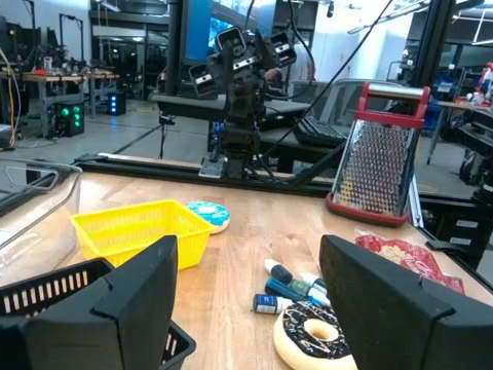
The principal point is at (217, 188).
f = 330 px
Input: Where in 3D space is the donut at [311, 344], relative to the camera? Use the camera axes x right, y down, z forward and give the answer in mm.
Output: (84, 139, 295)
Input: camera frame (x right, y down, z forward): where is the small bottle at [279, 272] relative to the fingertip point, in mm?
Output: (68, 85, 306)
